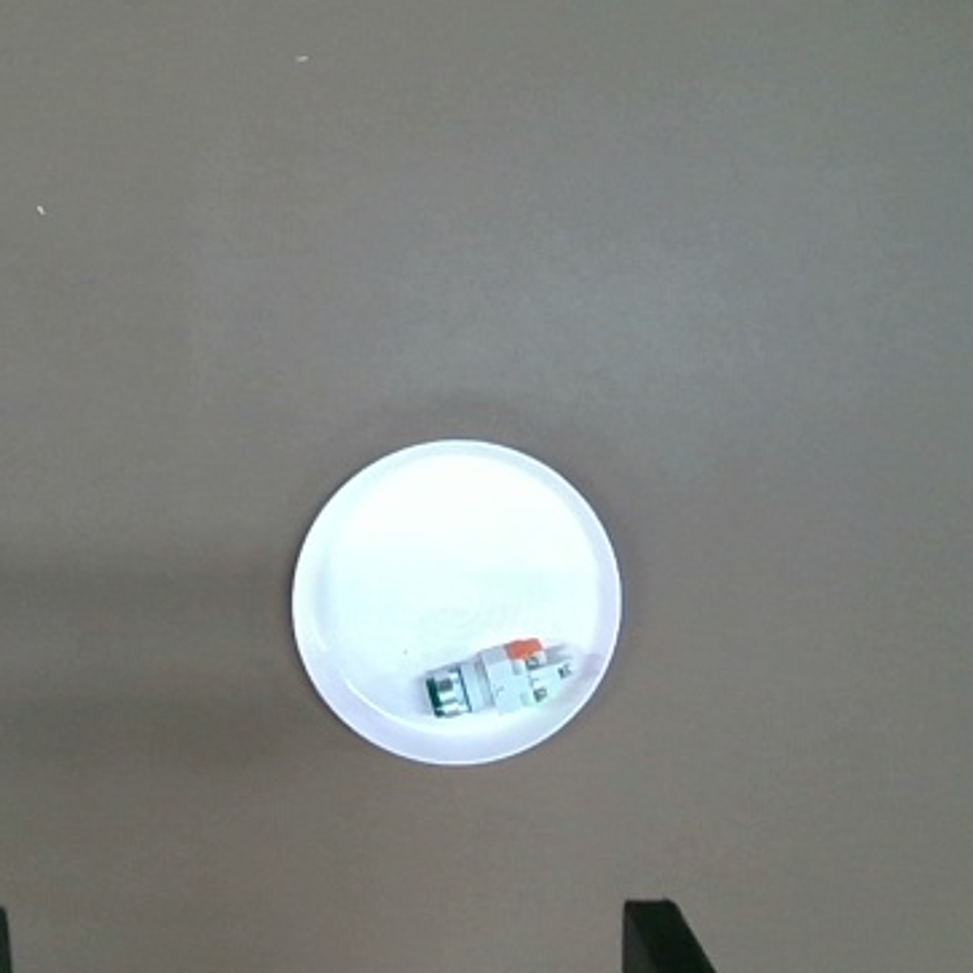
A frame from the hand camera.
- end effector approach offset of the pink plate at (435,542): 0.434 m
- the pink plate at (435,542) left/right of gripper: right
